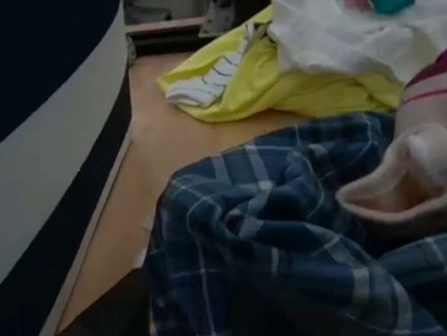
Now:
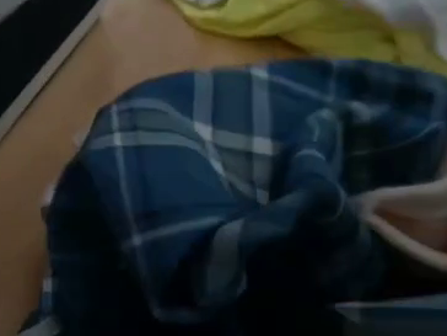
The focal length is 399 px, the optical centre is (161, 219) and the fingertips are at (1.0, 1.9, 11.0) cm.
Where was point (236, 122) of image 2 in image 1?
[245, 176]
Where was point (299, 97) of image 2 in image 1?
[278, 157]
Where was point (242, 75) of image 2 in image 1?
[240, 151]
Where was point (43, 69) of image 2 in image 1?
[106, 184]
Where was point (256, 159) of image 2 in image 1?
[262, 192]
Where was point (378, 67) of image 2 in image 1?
[325, 121]
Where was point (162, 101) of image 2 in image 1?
[197, 174]
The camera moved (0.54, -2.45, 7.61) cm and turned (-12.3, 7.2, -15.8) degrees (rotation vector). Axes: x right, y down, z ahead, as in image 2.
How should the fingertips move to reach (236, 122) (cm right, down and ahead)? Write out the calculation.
Match in image 1: (245, 176)
Lens distortion: small, but there's too little parallax to triangulate reliably
Estimated depth ~ 12.2 cm
Right of the camera = (x - centre x) * depth / focal length = (236 - 161) * 12.2 / 399 = 2.3 cm
Down from the camera = (y - centre y) * depth / focal length = (122 - 219) * 12.2 / 399 = -3.0 cm
Offset = (right, down, depth) - fingertips = (2.3, -3.0, 12.2) - (1.0, 1.9, 11.0) = (1.3, -4.9, 1.2) cm
Would closing now pinch that exact spot? no
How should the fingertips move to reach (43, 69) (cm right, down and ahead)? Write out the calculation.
Match in image 1: (106, 184)
Lens distortion: small
With the camera's turn undone = (106, 184) rotated by (12.3, -7.2, 15.8) degrees = (75, 71)
Parallax in x = 75 - 43 = 32 px
Pixels from centre = 75 - 161 = -86 px
Depth = (focal length * move right - pixels from centre * move ahead) / parallax = (399 * 0.54 - (-86) * 7.61) / 32 = (215.46 - (-654.46)) / 32 = 869.92 / 32 = 27.2 cm
Right of the camera = (x - centre x) * depth / focal length = (43 - 161) * 27.2 / 399 = -8.0 cm
Down from the camera = (y - centre y) * depth / focal length = (69 - 219) * 27.2 / 399 = -10.2 cm
Offset = (right, down, depth) - fingertips = (-8.0, -10.2, 27.2) - (1.0, 1.9, 11.0) = (-9.0, -12.1, 16.2) cm
Would closing now pinch that exact spot? no
